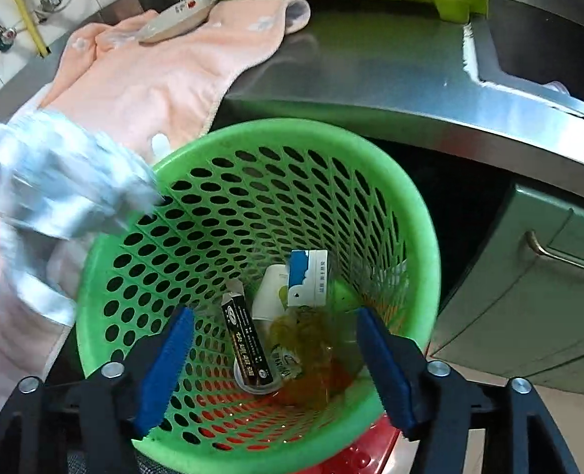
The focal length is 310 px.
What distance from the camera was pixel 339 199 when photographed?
27.2 centimetres

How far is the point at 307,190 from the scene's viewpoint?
0.962ft

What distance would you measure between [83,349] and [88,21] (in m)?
0.768

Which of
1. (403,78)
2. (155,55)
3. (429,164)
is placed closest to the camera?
(403,78)

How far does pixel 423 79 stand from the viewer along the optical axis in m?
0.213

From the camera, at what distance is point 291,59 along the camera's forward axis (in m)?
0.270

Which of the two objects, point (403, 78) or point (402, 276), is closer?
point (402, 276)

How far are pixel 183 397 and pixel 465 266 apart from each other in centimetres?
33.8

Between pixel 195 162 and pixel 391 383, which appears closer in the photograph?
pixel 391 383

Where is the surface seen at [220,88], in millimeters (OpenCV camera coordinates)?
(-65, -138, 256)

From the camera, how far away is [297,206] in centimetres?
31.9

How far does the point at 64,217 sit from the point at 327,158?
194mm

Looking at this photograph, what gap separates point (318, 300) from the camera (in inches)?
11.96

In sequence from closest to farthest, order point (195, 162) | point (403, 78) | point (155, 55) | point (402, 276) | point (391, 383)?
point (391, 383) < point (402, 276) < point (403, 78) < point (195, 162) < point (155, 55)

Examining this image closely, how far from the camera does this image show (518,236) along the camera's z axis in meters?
0.231

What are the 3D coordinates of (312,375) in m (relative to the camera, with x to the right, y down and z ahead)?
(0.024, 0.155, 0.320)

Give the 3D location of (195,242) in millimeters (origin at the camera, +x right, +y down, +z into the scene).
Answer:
(-104, 6, 323)

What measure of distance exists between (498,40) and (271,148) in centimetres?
29.1

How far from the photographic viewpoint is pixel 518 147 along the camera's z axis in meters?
0.168

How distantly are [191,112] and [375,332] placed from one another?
255 millimetres

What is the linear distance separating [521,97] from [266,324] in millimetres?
351

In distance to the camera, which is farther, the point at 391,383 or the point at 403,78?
the point at 403,78

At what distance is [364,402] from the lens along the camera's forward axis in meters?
0.132
